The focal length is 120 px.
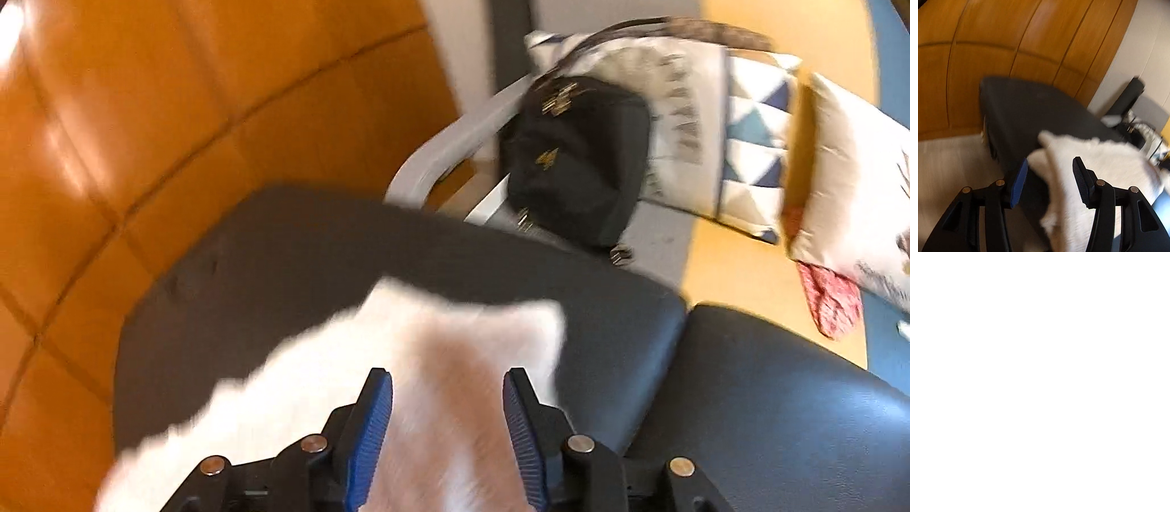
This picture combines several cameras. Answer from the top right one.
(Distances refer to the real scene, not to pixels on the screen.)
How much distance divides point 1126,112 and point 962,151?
138.1 centimetres

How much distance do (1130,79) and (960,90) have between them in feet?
5.373

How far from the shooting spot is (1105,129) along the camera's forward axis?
0.453m

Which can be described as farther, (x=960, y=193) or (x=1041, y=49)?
(x=1041, y=49)

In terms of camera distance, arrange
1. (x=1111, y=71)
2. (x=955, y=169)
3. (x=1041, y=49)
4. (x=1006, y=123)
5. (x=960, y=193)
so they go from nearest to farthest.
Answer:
(x=960, y=193) < (x=1006, y=123) < (x=955, y=169) < (x=1041, y=49) < (x=1111, y=71)

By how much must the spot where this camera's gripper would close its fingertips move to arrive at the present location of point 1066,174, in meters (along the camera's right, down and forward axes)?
(0.028, 0.032, 0.034)

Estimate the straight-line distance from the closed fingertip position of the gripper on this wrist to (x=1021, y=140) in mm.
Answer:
134

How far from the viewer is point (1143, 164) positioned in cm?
32.4

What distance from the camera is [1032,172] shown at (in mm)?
186

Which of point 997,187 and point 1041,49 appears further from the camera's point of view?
point 1041,49

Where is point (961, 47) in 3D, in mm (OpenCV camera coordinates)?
(-435, -414, 410)

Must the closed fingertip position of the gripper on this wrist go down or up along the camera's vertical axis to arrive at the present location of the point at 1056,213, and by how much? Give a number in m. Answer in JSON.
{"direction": "down", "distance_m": 0.073}

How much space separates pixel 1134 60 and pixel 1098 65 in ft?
1.687

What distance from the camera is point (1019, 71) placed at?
28.66 inches

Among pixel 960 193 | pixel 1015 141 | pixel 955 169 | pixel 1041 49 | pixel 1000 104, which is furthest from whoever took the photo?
pixel 1041 49

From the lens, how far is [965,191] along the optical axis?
0.061 m

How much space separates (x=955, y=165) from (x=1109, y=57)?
6.005 ft

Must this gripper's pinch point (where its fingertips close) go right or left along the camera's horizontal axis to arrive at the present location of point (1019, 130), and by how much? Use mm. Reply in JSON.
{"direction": "left", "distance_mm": 63}

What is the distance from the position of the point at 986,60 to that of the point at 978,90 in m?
0.193

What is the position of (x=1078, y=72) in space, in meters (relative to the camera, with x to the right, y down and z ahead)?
(0.336, -0.524, 1.046)

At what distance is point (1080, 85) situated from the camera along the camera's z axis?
3.883 feet

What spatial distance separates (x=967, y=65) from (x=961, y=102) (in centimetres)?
24.0

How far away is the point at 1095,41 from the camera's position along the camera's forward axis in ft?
2.827

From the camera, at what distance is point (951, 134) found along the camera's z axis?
693 millimetres

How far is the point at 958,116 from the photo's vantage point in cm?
65.7

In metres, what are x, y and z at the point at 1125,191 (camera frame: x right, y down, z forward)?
(0.060, 0.048, 0.063)

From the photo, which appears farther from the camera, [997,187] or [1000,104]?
[1000,104]
